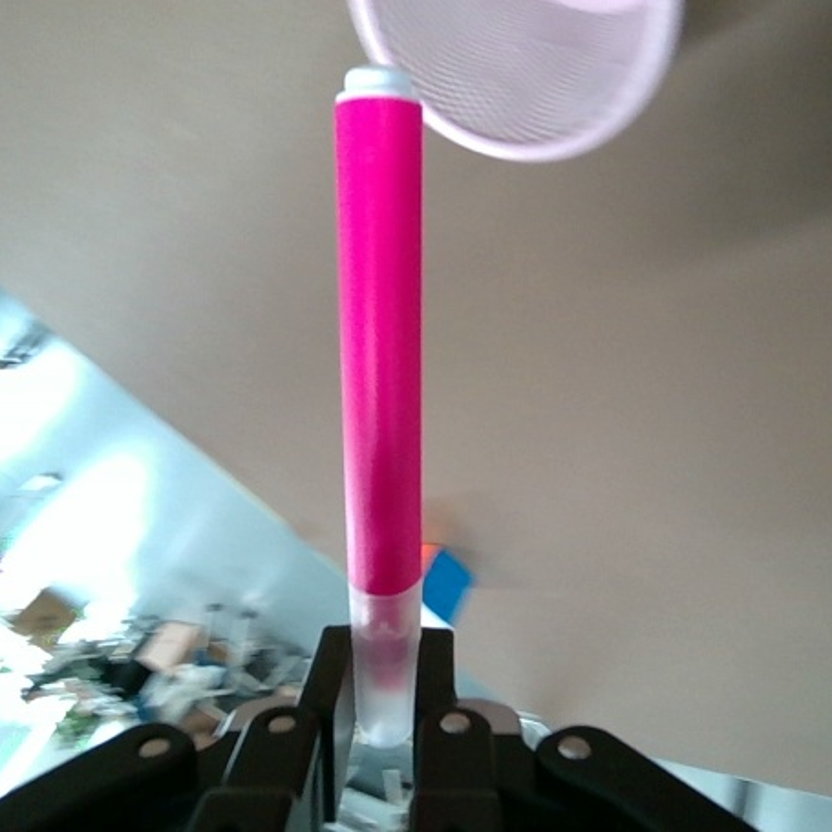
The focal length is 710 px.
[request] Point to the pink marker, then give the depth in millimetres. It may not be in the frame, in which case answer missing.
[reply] x=383, y=359, 116 millimetres
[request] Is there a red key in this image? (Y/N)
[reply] N
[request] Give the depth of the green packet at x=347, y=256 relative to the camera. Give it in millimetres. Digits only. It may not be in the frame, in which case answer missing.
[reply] missing
